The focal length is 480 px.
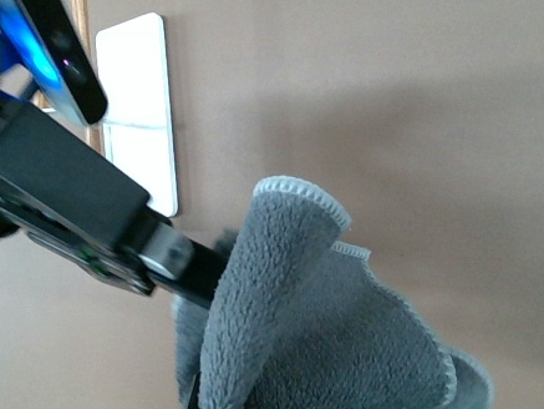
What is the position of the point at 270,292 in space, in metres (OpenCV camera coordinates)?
(0.000, 0.027, 0.144)

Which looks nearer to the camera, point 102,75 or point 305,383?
point 305,383

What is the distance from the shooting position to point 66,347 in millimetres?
673

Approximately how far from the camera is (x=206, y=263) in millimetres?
251

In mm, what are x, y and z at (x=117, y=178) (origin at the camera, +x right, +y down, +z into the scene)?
(-76, -12, 236)

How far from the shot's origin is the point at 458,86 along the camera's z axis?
420 millimetres

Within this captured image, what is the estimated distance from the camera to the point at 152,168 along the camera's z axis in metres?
0.579

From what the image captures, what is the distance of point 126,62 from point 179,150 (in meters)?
0.133

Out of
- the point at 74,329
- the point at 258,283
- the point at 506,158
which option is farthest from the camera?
the point at 74,329

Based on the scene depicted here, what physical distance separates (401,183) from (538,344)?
0.175 m

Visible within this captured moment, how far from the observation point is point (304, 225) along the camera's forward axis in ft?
0.497

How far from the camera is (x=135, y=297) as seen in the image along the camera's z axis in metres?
0.606

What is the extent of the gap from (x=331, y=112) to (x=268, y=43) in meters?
0.105

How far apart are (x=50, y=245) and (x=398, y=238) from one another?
30.3 cm

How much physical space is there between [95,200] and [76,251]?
0.123ft

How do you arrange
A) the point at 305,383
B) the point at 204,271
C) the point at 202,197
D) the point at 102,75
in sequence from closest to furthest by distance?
the point at 305,383, the point at 204,271, the point at 202,197, the point at 102,75

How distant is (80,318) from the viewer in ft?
2.153

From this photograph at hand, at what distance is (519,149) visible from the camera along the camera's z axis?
400 mm

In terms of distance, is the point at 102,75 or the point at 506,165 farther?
the point at 102,75

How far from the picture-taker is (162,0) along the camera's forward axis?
22.53 inches

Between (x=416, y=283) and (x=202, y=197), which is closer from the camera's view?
(x=416, y=283)

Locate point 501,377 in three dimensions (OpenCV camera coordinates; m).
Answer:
(0.196, 0.148, 0.412)

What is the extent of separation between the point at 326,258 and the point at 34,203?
5.36 inches
